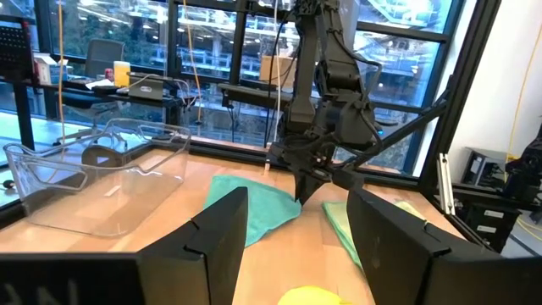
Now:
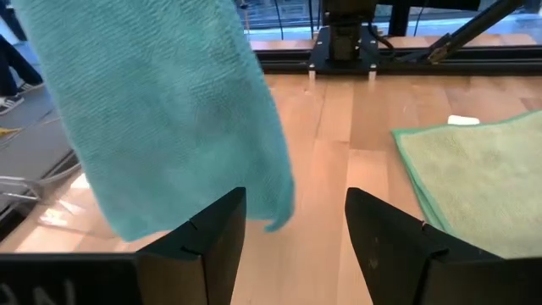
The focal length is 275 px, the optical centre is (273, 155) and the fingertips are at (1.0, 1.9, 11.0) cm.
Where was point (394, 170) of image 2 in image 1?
[324, 224]
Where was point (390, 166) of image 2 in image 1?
[322, 222]
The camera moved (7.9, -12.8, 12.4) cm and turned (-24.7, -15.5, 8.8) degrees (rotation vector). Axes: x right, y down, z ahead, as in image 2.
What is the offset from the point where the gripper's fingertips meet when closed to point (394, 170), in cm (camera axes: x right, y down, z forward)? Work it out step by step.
In image 1: (324, 224)
Lens distortion: small
Without the rotation = (324, 224) rotated by (24.7, 15.5, -8.8) degrees = (409, 88)
Parallax in y = 88 - 170 = -82 px
Pixels from centre = 88 - 155 = -67 px
Depth = (focal length · move down - pixels from centre · move ahead) / parallax = (275 · (-12.8) - (-67) · 12.4) / (-82) = (-3520 - (-830.8)) / (-82) = -2689.2 / (-82) = 32.8 cm
Right of the camera = (x - centre x) · depth / focal length = (394 - 273) · 32.8 / 275 = 14.4 cm
Down from the camera = (y - centre y) · depth / focal length = (170 - 155) · 32.8 / 275 = 1.8 cm
Offset = (right, down, depth) - fingertips = (14.4, 1.8, 32.8) - (1.0, 1.9, 11.0) = (13.4, -0.1, 21.8) cm
Between the fingers? no
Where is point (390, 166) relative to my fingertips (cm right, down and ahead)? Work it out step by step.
In image 1: (322, 222)
Lens distortion: small
Without the rotation = (322, 222) rotated by (24.7, 15.5, -8.8) degrees = (406, 86)
Parallax in y = 86 - 166 = -80 px
Pixels from centre = 86 - 155 = -69 px
Depth = (focal length · move down - pixels from centre · move ahead) / parallax = (275 · (-12.8) - (-69) · 12.4) / (-80) = (-3520 - (-855.6)) / (-80) = -2664.4 / (-80) = 33.3 cm
Right of the camera ≈ 14.3 cm
Down from the camera ≈ 1.4 cm
Offset = (right, down, depth) - fingertips = (14.3, 1.4, 33.3) - (1.0, 1.9, 11.0) = (13.3, -0.5, 22.3) cm
Between the fingers? no
